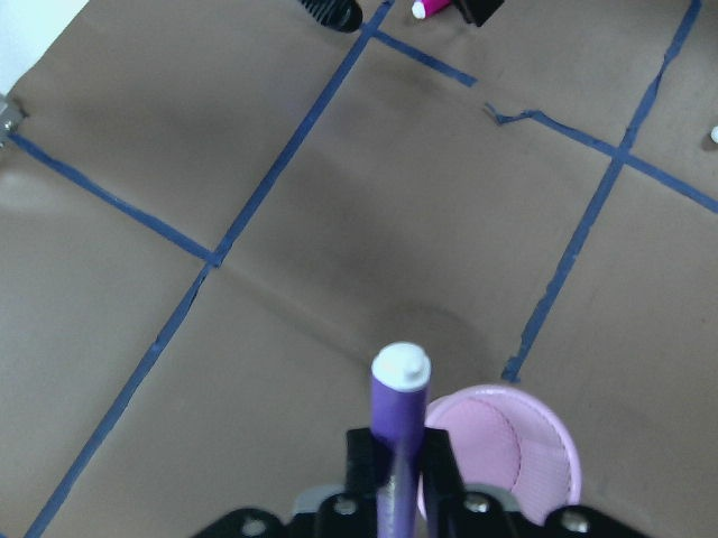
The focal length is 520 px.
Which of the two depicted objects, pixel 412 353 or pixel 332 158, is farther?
pixel 332 158

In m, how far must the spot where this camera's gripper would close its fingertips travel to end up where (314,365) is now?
0.23

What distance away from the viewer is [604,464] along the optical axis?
1.215ft

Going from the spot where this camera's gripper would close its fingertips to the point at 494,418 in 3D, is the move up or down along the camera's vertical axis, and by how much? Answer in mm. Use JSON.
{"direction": "down", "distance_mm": 50}

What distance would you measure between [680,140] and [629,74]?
2.81 inches

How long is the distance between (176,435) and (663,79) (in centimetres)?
49.1

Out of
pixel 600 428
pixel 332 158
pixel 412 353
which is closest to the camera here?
pixel 412 353

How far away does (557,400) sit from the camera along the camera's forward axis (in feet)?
1.25

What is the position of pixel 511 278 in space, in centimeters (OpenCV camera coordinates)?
(11.5, 0.8, 40.4)

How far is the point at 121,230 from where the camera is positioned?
0.42m

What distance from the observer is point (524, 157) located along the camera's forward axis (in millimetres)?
428

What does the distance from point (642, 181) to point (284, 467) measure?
1.179 ft

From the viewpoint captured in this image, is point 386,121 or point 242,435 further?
point 386,121

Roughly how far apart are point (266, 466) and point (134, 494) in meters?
0.10

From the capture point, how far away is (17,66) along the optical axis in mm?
453

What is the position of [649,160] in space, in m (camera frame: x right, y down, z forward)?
(0.235, -0.089, 0.426)

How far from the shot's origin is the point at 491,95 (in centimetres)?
44.3

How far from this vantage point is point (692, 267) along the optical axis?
404 mm

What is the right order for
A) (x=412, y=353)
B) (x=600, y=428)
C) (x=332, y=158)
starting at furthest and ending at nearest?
(x=332, y=158), (x=600, y=428), (x=412, y=353)

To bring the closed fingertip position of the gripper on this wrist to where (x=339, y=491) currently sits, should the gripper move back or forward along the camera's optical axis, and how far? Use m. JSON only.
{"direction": "back", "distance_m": 0.035}

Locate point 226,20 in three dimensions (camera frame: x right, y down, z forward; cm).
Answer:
(-12.3, -22.2, 46.3)

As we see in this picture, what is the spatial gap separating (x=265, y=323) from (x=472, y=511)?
303 mm

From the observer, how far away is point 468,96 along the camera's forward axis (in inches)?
17.42

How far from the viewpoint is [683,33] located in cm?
45.5

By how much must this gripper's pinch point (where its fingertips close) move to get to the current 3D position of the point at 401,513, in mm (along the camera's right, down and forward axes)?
(0, 21, 8)

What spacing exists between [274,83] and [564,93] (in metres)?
0.25
